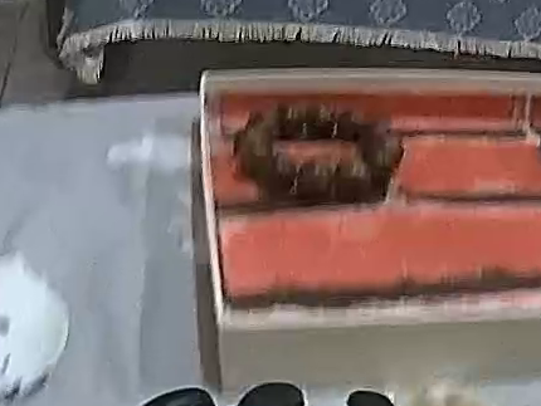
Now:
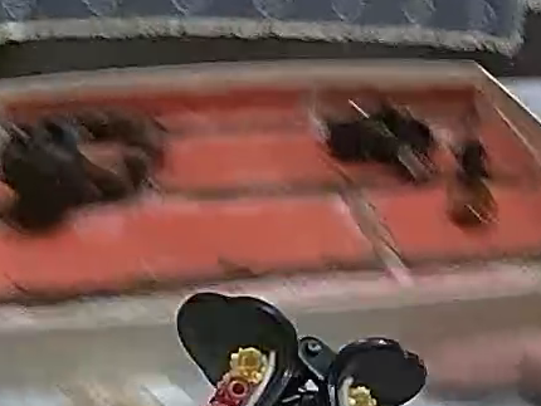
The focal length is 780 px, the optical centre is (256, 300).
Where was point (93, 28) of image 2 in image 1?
[210, 30]
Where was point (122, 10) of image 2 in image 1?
[240, 13]
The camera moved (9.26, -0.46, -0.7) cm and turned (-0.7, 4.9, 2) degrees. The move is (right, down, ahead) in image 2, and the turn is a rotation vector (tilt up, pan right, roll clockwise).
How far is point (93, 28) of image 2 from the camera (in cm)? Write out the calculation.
Same point in image 1: (210, 30)
Lens distortion: too large to triangulate
Estimated depth ≈ 150.3 cm
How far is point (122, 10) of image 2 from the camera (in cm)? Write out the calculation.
Same point in image 1: (240, 13)
Lens distortion: too large to triangulate
Estimated depth ≈ 150.5 cm
